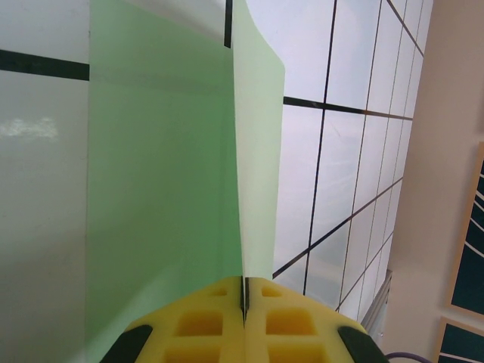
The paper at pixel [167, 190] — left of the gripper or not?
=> yep
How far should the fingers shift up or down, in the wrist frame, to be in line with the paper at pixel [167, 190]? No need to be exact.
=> up by 1 in
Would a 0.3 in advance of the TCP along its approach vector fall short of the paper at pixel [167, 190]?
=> yep
